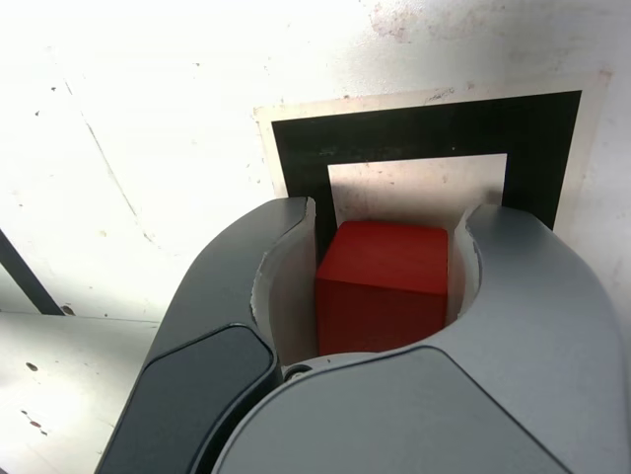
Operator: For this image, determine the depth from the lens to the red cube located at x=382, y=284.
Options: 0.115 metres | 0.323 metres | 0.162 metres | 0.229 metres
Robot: 0.115 metres
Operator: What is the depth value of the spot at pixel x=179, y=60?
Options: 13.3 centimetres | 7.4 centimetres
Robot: 13.3 centimetres
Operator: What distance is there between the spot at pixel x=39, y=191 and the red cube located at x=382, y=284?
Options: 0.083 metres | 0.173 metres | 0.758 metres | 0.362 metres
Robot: 0.173 metres
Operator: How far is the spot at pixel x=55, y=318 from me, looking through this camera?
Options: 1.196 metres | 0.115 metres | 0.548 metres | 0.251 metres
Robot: 0.251 metres
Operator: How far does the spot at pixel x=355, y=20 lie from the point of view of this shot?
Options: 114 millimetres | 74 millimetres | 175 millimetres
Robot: 114 millimetres
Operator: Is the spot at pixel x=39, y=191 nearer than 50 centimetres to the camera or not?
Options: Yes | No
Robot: Yes
